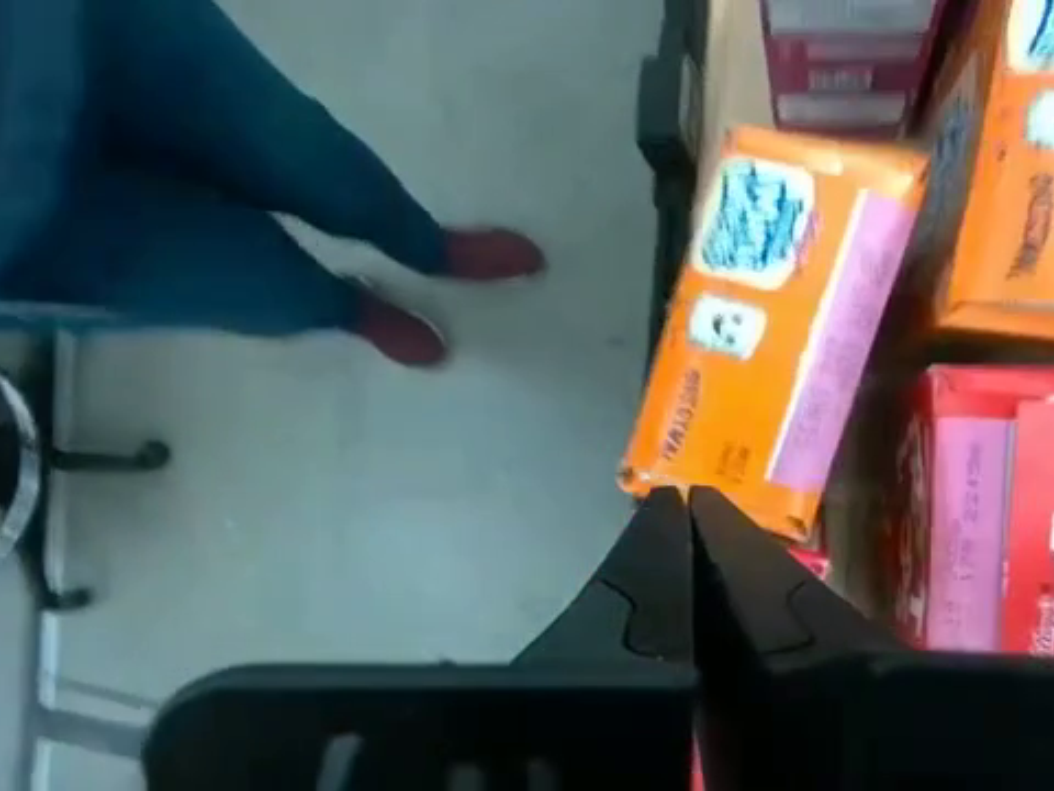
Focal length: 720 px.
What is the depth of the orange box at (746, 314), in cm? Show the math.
Real span ≈ 3.6 cm
Endpoints: (677, 294), (868, 351)
Apparent span = √((868 - 677)² + (351 - 294)²) = 199 px
Distance from the camera = focal length × real span / apparent span = 720 × 3.6 / 199 = 13.0 cm
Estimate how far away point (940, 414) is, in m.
0.122
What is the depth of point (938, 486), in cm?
12.2
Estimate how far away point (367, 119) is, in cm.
136.5
